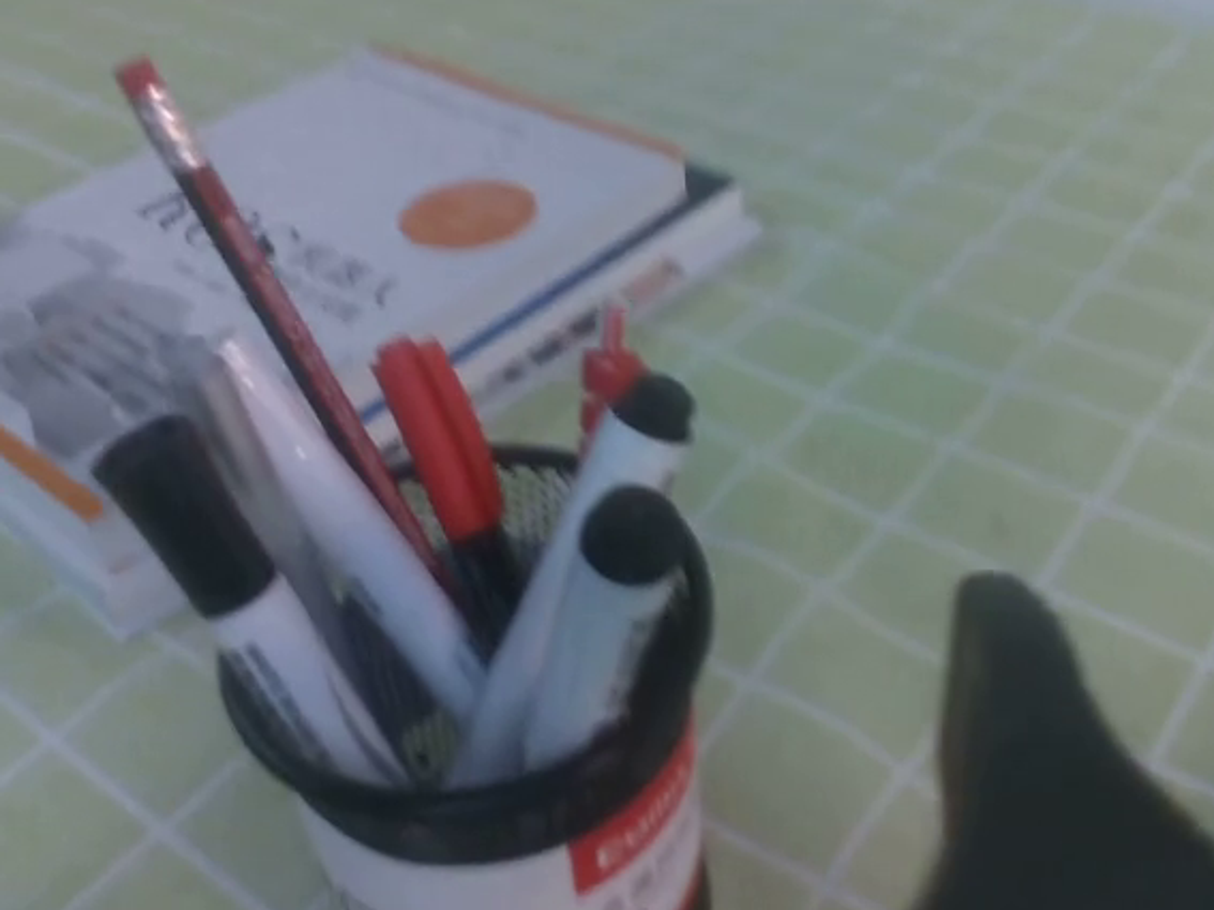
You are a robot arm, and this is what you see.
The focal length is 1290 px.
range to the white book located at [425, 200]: 0.491 meters
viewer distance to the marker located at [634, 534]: 0.188 meters
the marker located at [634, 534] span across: 0.014 meters
